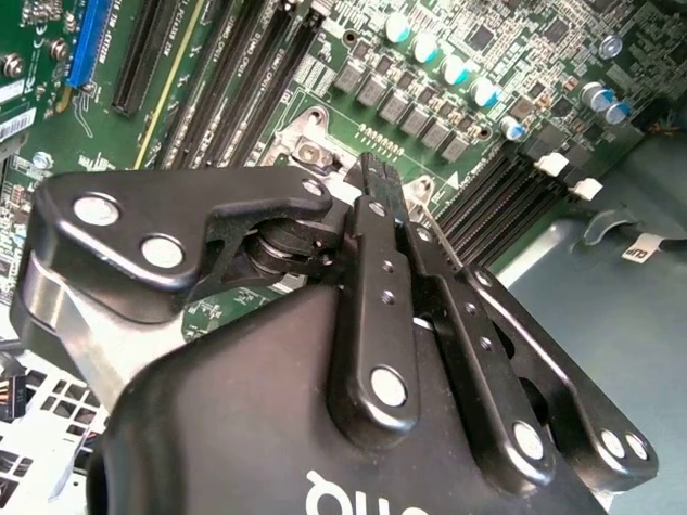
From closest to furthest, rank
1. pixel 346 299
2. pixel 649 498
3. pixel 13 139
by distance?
1. pixel 346 299
2. pixel 649 498
3. pixel 13 139

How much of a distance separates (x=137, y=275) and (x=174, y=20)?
0.13 m

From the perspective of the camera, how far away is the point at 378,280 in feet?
0.30

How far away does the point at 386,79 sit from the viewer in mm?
169

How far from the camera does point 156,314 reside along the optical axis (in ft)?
0.23

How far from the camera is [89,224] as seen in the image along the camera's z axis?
67mm

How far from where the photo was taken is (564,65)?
165 mm

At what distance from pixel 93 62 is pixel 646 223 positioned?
22.8cm

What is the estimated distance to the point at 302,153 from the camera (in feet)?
0.60

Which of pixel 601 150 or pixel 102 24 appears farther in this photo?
pixel 601 150

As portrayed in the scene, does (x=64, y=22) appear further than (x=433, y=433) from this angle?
Yes

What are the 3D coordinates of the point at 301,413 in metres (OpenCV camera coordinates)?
(-0.006, 0.023, 0.064)

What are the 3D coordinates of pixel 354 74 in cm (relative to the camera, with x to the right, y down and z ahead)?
(0.4, -6.9, 16.2)

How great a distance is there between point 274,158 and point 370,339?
133mm

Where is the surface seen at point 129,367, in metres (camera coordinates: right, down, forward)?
(-0.033, 0.017, 0.065)

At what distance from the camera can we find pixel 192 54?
6.32 inches

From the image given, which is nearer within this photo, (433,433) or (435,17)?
(433,433)

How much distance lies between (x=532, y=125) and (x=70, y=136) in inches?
7.83

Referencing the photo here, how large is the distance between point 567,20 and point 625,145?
2.45 inches

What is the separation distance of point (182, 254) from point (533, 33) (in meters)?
0.15

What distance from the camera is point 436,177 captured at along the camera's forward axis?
0.19 m

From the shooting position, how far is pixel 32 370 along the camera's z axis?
290mm

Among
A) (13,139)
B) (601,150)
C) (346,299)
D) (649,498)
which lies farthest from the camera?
(601,150)
